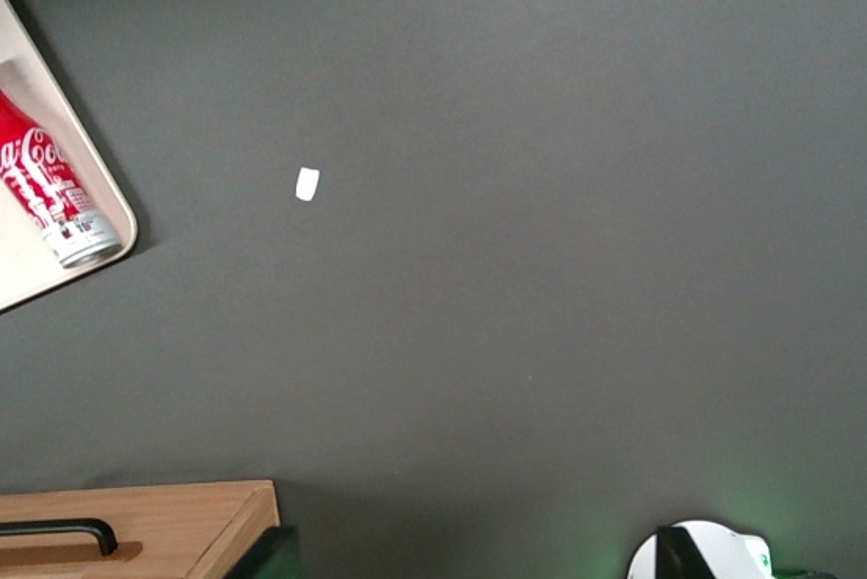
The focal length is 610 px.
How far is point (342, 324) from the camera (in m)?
0.617
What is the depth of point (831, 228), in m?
0.614
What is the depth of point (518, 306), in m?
0.621
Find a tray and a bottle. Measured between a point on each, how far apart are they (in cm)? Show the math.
Tray: at (29, 267), depth ≈ 59.3 cm
Bottle: at (36, 171), depth ≈ 54.1 cm
Difference across the image ≈ 9.5 cm
Depth difference = 59.3 - 54.1 = 5.2 cm
Total distance = √(difference across the image² + depth difference²) = √(9.5² + 5.2²) = 10.8 cm
